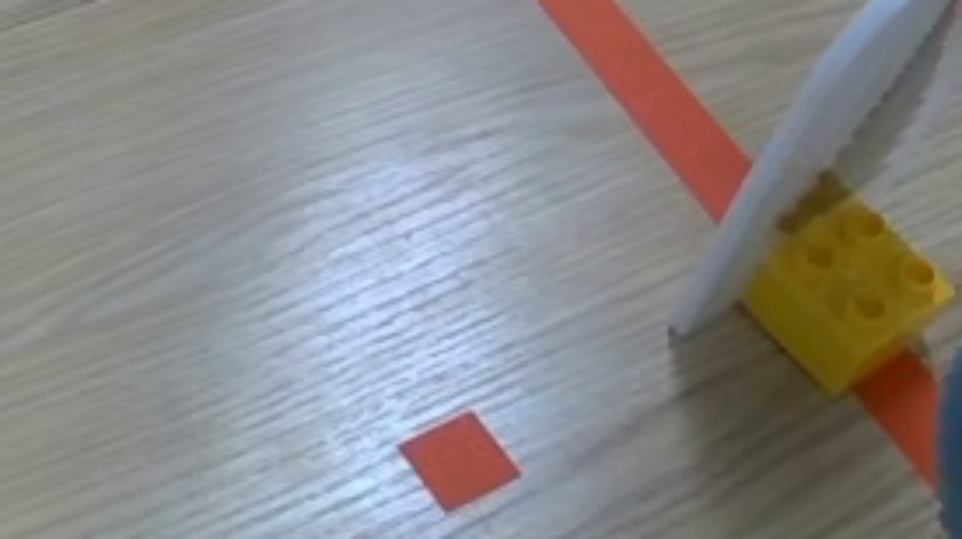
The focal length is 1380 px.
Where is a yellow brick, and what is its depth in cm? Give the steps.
Position in the image: (844, 295)
Opposite edges: (781, 235), (901, 347)
Apparent span = sqrt((901 - 781)^2 + (347 - 235)^2) = 164 px
True span ≈ 3.6 cm
Distance from the camera = focal length * true span / apparent span = 1380 * 3.6 / 164 = 30.3 cm
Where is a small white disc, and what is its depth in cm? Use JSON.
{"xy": [869, 106], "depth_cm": 28.0}
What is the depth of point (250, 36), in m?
0.38
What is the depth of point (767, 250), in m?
0.31
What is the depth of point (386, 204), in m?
0.34
